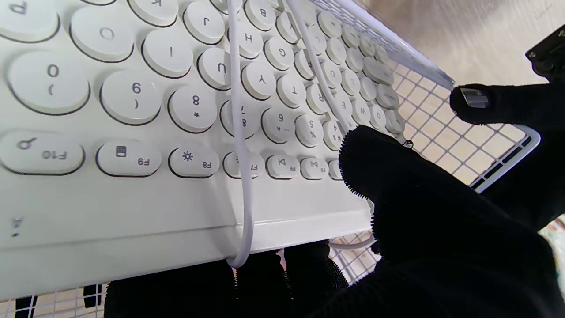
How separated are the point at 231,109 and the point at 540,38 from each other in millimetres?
484

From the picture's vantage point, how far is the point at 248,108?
90 millimetres

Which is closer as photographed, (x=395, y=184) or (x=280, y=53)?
(x=395, y=184)

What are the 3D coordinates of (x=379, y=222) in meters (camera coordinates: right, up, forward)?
(0.030, -0.018, 0.069)

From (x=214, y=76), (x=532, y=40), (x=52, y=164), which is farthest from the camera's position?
(x=532, y=40)

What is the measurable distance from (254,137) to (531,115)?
16.1cm

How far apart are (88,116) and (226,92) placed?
4.1cm

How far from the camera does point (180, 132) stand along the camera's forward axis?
0.075 meters

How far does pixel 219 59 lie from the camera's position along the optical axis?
0.086m

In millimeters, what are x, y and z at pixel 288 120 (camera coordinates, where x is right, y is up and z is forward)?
(6, 17, 100)

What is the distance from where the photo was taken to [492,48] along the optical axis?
12.06 inches

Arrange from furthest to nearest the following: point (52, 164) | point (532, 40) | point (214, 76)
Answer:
point (532, 40) > point (214, 76) > point (52, 164)

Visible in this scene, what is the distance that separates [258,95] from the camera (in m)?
0.093

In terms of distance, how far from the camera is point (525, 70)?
37.9 centimetres

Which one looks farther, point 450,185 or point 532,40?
point 532,40

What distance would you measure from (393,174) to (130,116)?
7.5cm

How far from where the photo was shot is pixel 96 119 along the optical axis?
2.49 inches

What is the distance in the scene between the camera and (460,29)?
0.854 feet

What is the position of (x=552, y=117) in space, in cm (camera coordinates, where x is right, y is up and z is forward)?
(15.9, 2.5, 13.5)

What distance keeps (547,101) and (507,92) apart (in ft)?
0.076

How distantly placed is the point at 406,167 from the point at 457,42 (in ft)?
0.982

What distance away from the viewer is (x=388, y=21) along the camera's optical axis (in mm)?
217

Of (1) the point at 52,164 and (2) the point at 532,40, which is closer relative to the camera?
(1) the point at 52,164
